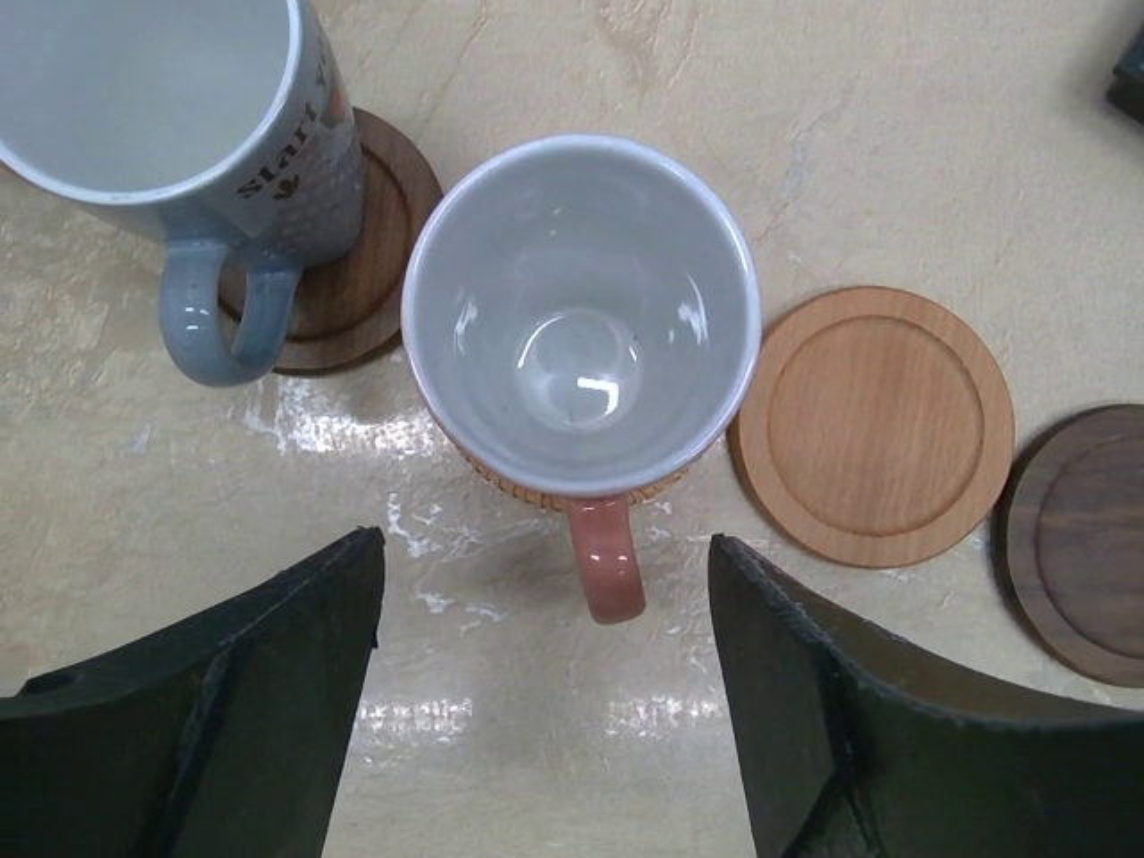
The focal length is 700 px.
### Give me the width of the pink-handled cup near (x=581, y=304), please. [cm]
6.5

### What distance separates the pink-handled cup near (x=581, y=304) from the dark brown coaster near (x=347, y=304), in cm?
7.4

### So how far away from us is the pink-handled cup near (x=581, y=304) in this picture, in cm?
21.1

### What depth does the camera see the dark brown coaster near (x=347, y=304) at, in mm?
219

